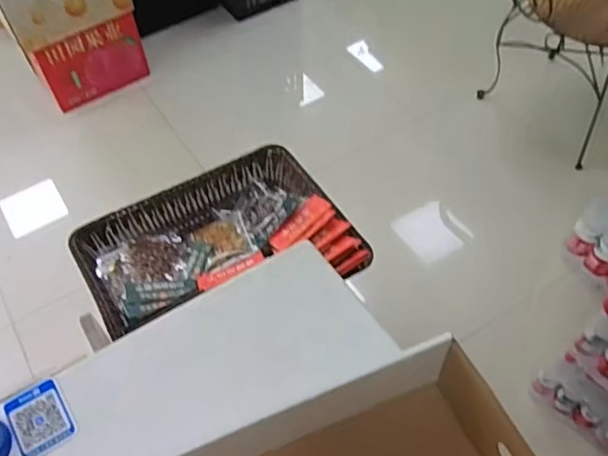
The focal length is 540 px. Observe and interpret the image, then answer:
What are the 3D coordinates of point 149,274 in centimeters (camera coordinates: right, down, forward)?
(-26.0, 8.1, 89.5)

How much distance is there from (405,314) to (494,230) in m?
0.450

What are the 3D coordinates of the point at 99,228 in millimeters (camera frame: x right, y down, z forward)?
(-357, 4, 935)

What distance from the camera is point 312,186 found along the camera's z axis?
98.9cm

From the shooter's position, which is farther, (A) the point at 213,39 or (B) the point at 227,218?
(A) the point at 213,39

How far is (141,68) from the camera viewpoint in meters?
2.008

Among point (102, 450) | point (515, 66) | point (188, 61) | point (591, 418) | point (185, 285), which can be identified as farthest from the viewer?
point (188, 61)

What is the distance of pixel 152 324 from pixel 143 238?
32.3 centimetres

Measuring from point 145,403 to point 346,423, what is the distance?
252 millimetres

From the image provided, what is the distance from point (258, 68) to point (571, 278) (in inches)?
59.78

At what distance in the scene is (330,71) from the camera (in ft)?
9.074

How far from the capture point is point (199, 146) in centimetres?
233.9

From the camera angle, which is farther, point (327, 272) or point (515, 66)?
point (515, 66)

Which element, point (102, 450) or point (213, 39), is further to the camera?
point (213, 39)

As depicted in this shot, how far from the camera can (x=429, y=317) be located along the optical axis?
6.461 ft

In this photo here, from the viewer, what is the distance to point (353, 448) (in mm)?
666

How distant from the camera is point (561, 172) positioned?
182.9 cm

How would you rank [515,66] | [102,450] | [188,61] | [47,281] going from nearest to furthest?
[102,450] → [47,281] → [515,66] → [188,61]

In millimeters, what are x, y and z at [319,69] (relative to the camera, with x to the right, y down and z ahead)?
(66, -739, 2733)

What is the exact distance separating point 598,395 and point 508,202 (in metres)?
0.901

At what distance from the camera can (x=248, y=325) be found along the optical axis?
682 mm

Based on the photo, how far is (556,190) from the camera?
185.3 centimetres

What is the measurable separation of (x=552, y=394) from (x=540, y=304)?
28.0 centimetres
